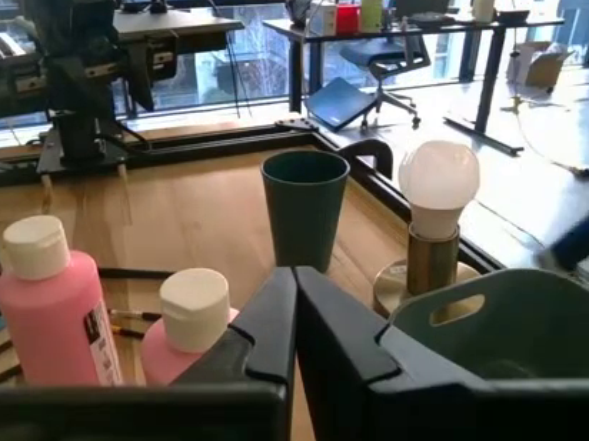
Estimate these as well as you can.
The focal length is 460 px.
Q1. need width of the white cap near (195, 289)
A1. 2.5 cm

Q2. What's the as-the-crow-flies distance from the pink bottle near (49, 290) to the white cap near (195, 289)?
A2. 8.9 cm

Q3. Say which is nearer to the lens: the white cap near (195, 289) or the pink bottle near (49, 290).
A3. the white cap

